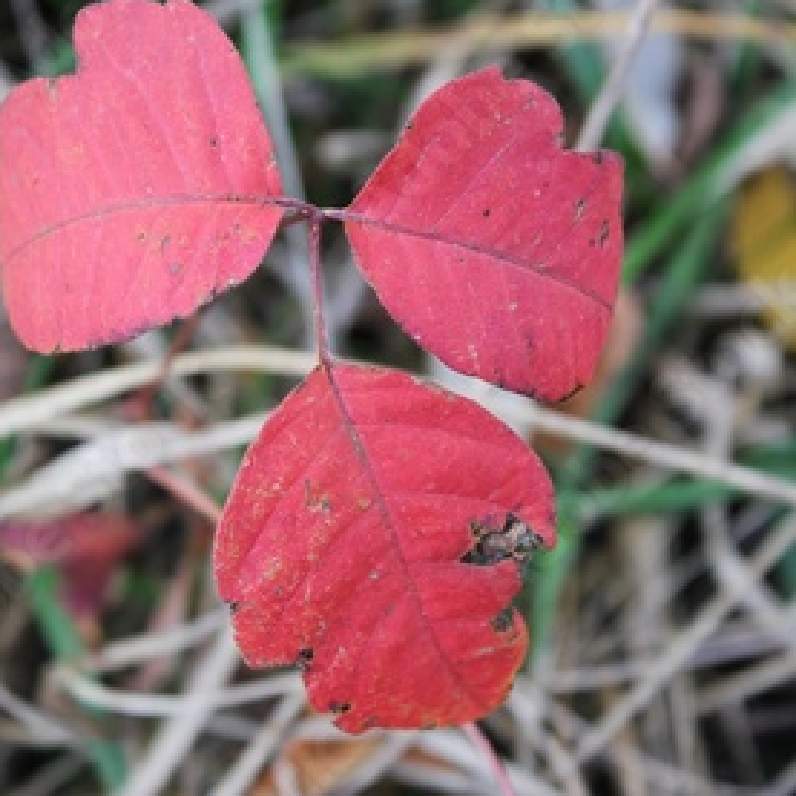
> Tell me how long the poison ivy plant @ 349,446 is, end to end. [cm]
10.0 centimeters
> Does the poison ivy plant @ 349,446 stretch wider than 3 centimeters?
yes
> How broad is the red leaflet @ 383,547? [cm]
4.7 centimeters
> What is the length of the leaf stem @ 317,288 at its widest or tallest, whichever is longer? [cm]
2.0 centimeters
